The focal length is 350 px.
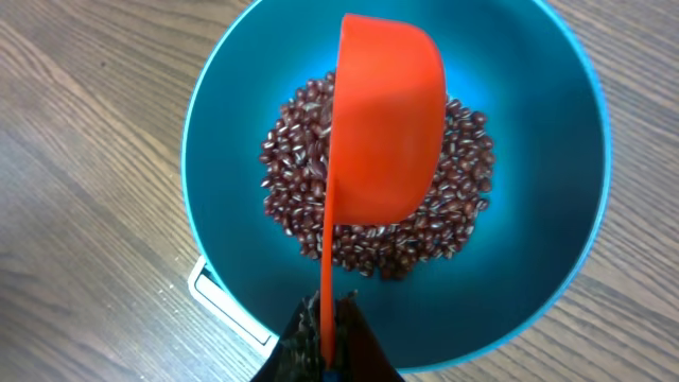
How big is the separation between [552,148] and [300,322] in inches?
5.02

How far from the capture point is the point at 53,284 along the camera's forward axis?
0.293 metres

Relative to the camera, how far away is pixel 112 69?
0.919 ft

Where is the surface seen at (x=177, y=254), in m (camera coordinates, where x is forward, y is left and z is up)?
(0.268, 0.124, -0.050)

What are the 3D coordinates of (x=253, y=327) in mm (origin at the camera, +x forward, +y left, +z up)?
(238, 58, -95)

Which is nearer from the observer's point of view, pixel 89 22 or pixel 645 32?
pixel 645 32

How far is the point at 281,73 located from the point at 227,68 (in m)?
0.035

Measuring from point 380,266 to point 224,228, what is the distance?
0.278 feet

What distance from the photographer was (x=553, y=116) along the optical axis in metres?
0.139

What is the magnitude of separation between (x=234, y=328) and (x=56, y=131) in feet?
0.753

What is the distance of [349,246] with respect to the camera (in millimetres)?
189

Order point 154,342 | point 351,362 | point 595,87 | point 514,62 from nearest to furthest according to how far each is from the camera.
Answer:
point 351,362 < point 595,87 < point 514,62 < point 154,342

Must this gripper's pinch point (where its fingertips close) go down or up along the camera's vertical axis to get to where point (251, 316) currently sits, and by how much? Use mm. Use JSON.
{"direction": "down", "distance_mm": 18}

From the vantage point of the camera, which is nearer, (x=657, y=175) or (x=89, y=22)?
(x=657, y=175)

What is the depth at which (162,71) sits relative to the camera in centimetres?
27.0

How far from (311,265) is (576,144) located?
0.135m

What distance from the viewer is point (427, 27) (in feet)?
0.542

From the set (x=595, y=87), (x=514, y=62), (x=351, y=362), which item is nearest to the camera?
(x=351, y=362)

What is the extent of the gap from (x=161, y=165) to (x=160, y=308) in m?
0.114

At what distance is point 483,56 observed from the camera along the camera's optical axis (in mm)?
161

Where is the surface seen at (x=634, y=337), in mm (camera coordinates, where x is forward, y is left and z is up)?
(205, -179, -89)

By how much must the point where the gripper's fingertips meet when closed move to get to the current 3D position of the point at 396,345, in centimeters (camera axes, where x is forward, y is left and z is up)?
(5.1, -2.6, -3.1)

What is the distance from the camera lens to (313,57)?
7.34 inches

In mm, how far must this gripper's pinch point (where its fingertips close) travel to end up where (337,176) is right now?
39

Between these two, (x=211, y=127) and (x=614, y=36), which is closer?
(x=211, y=127)

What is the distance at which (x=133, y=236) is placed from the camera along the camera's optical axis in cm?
27.6

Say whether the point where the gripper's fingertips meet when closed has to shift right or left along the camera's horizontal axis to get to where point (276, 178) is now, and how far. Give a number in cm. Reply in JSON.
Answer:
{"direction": "left", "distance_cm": 3.3}
